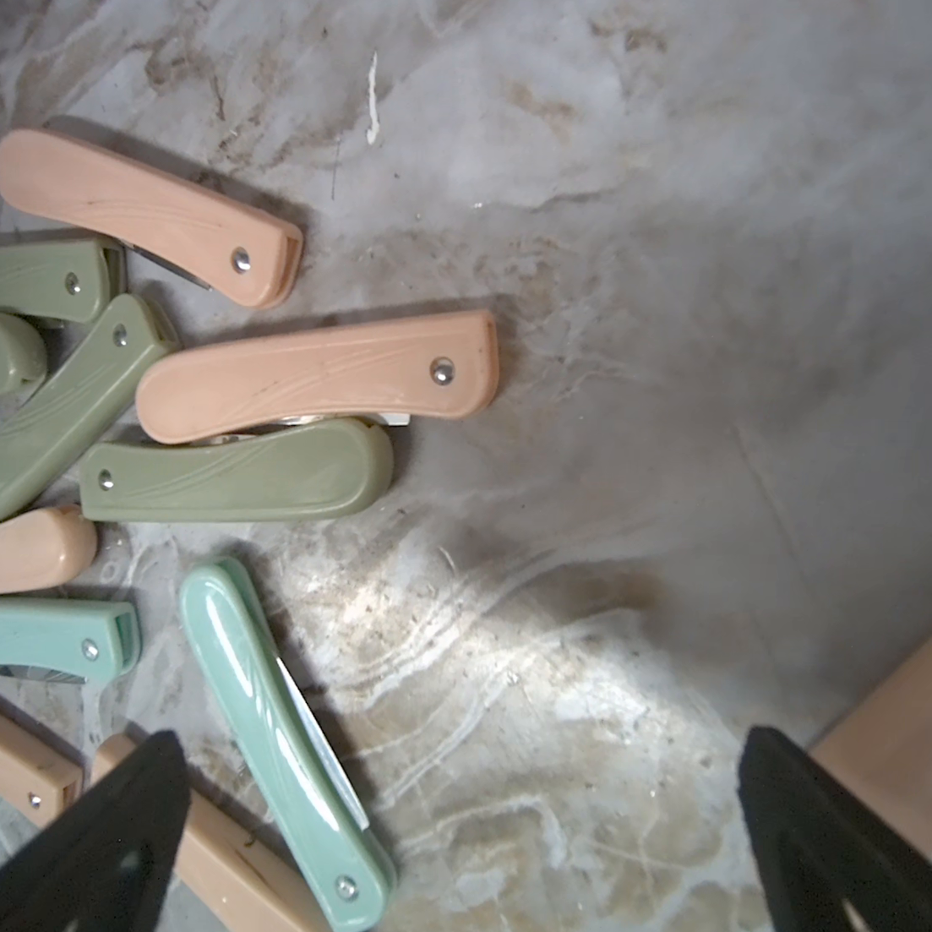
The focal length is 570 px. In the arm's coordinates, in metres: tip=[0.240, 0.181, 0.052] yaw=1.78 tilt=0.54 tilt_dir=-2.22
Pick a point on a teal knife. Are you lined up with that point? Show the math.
Teal knife: at (346, 867)
Where the gripper would land: (529, 662)
Offset right in the image ≈ -0.044 m
Offset up in the image ≈ -0.054 m
Image right, in the arm's axes = (cos(yaw), sin(yaw)) = (cos(1.78), sin(1.78)) = (-0.208, 0.978)
Image up, in the arm's axes = (-sin(yaw), cos(yaw)) = (-0.978, -0.208)
Move = offset right · image right + offset up · image up = -0.044 · (-0.208, 0.978) + (-0.054) · (-0.978, -0.208) = (0.062, -0.032) m
Target = tip + move = (0.240, 0.181) + (0.062, -0.032) = (0.302, 0.149) m
Distance to move = √(0.062² + (-0.032)²) = 0.070 m
Lined up (within 0.02 m)? 0.070 ≥ 0.02, so no
